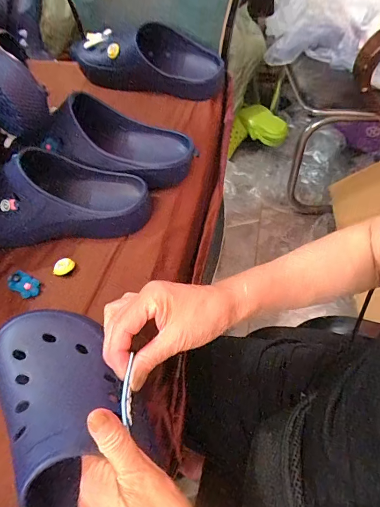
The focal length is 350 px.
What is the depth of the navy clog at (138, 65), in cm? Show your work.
Edges: (71, 47), (224, 68)
True size ≈ 28.2 cm
Apparent size = √((224 - 71)² + (68 - 47)²) = 154 px
Depth = focal length · true size / apparent size = 350 · 28.2 / 154 = 64.1 cm
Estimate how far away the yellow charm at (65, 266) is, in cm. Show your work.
Edges: (53, 267), (75, 267)
True size ≈ 2.6 cm
Apparent size = 75 - 53 = 22 px
Depth = focal length · true size / apparent size = 350 · 2.6 / 22 = 41.4 cm
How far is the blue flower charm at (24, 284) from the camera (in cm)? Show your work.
Edges: (9, 276), (39, 294)
True size ≈ 4.1 cm
Apparent size = √((39 - 9)² + (294 - 276)²) = 35 px
Depth = focal length · true size / apparent size = 350 · 4.1 / 35 = 41.0 cm
